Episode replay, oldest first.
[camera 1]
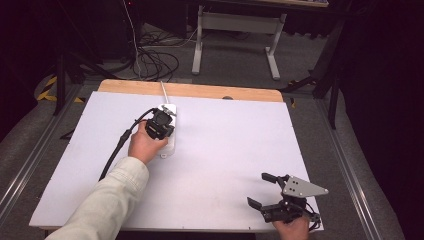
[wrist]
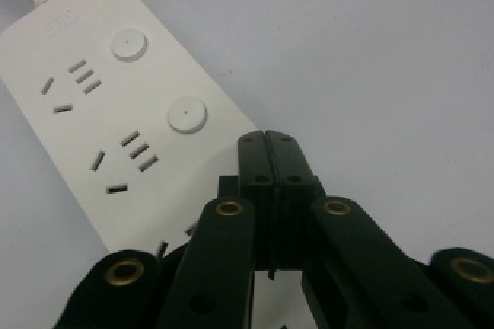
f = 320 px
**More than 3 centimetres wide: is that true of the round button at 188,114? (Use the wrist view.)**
no

